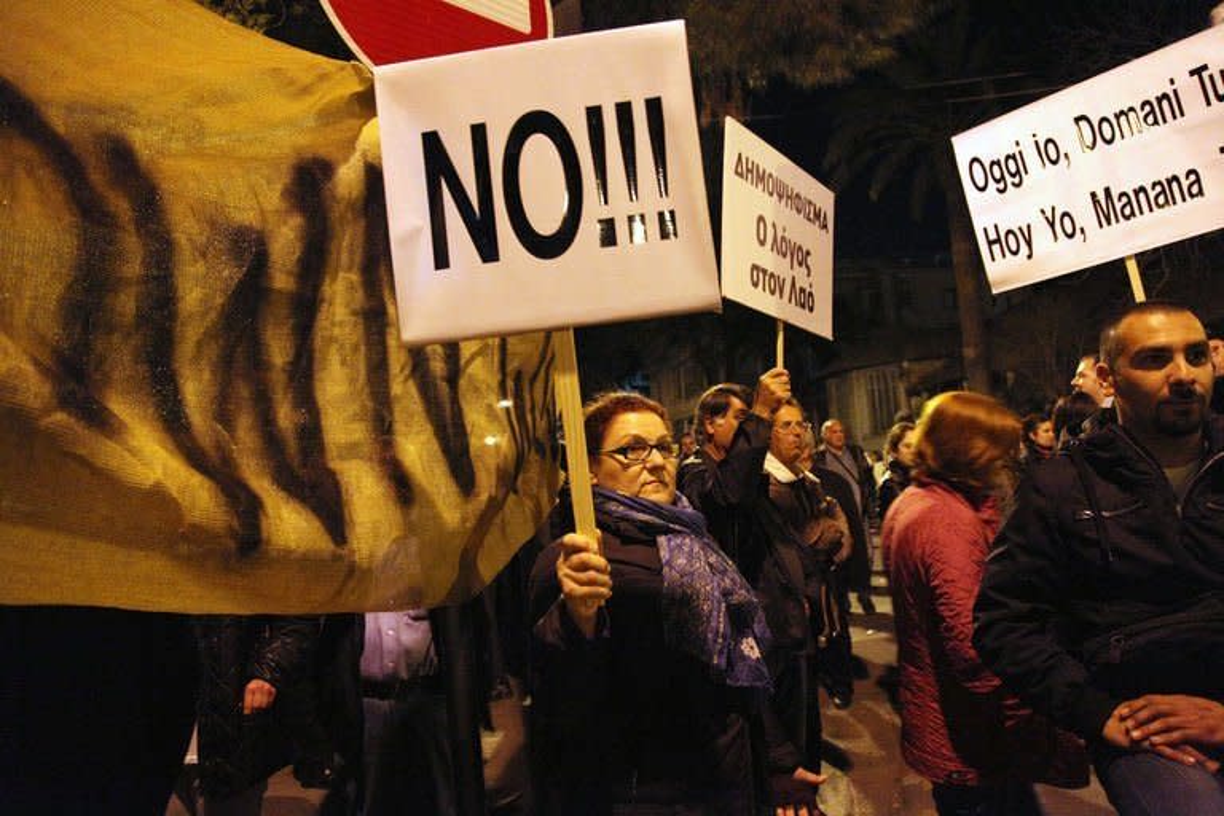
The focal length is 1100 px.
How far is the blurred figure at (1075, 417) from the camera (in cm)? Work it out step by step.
Endpoints: (1090, 396), (1055, 447)
Real size ≈ 31.6 cm
Size in pixels = sqrt((1090 - 1055)^2 + (447 - 396)^2) = 62 px
Depth = focal length * real size / size in pixels = 1100 * 31.6 / 62 = 560.6 cm
